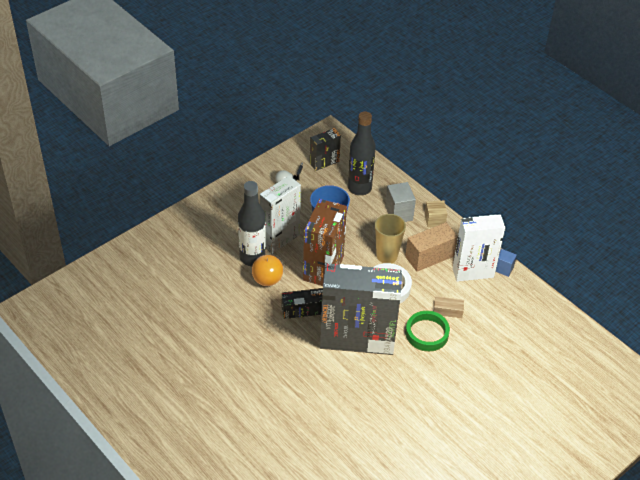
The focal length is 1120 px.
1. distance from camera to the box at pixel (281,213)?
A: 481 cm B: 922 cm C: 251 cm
C: 251 cm
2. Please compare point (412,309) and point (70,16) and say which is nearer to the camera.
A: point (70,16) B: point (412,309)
B: point (412,309)
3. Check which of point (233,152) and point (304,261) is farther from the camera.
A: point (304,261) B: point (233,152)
B: point (233,152)
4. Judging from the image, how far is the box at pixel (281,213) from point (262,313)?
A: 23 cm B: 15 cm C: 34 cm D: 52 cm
A: 23 cm
